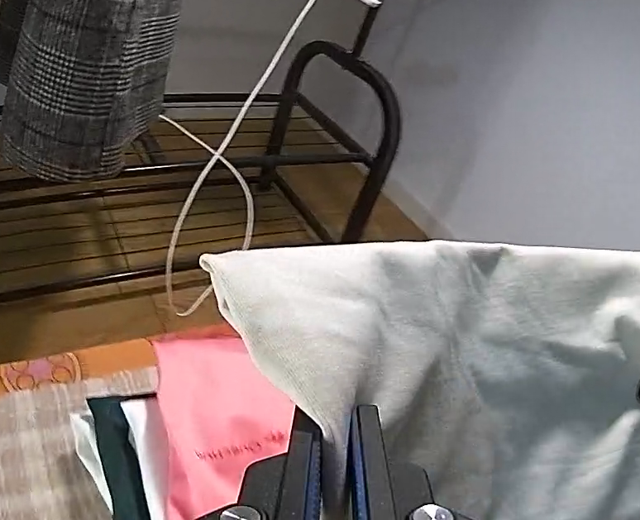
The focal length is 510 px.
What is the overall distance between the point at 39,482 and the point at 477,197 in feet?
3.242

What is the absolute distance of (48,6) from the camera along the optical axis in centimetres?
32.6

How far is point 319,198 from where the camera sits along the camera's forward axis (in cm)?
119.7

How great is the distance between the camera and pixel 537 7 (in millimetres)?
830

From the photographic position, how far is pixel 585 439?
0.617ft

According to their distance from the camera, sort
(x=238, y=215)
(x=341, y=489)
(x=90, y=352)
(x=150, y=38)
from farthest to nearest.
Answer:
1. (x=238, y=215)
2. (x=150, y=38)
3. (x=90, y=352)
4. (x=341, y=489)

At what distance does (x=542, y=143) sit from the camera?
2.907ft

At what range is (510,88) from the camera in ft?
3.029

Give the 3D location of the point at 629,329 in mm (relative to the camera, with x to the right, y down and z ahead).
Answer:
(138, 29, 194)

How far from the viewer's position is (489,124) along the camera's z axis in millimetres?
981

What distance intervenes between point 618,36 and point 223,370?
2.859 feet

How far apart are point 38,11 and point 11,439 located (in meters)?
0.327

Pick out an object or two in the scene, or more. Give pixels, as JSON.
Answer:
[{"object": "folded pale grey-green garment", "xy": [495, 364]}, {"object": "black metal rack", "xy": [330, 97]}]

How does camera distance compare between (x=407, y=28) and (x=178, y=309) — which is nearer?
(x=178, y=309)

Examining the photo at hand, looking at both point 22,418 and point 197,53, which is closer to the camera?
point 22,418

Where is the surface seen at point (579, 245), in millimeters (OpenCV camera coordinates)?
(480, -34, 854)

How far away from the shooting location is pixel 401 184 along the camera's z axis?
1.209 metres

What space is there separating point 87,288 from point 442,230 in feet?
2.485
